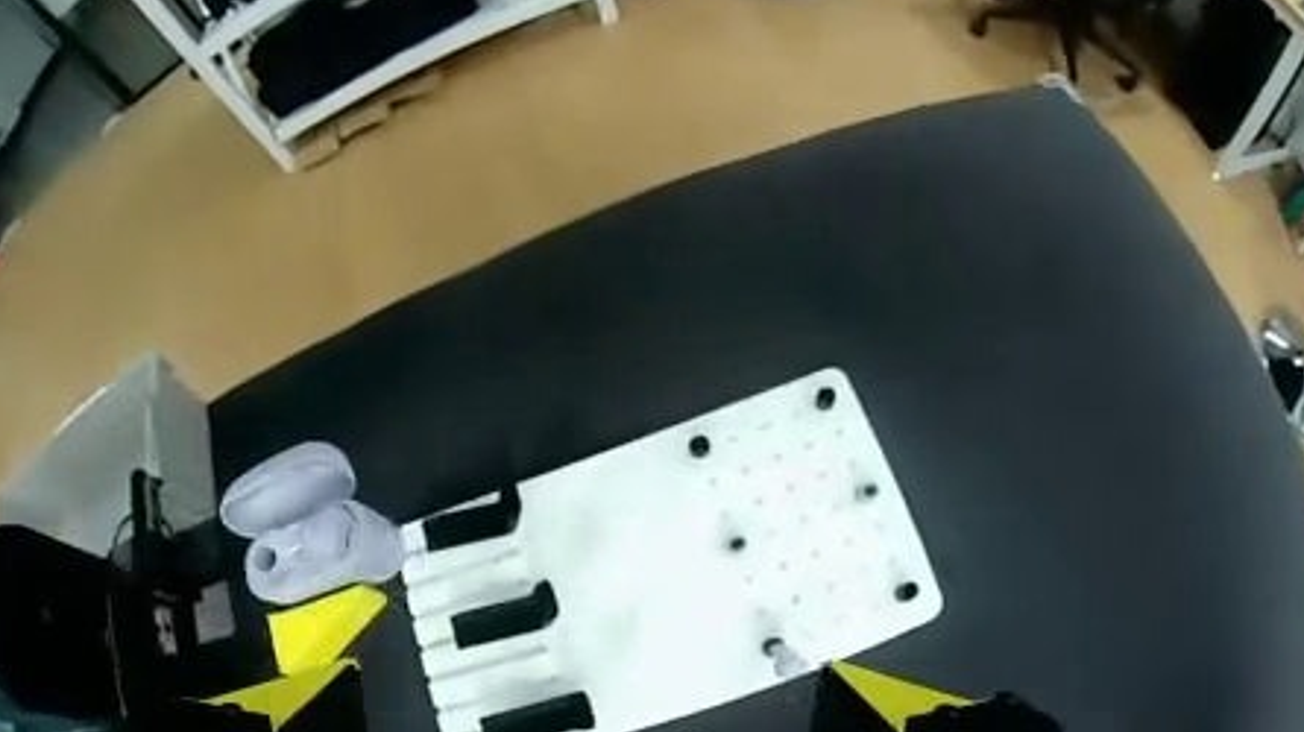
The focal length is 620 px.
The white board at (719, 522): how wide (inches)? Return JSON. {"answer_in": 6.3}
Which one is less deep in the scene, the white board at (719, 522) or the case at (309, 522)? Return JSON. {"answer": "case"}
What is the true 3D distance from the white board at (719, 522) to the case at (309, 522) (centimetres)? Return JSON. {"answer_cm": 22.9}
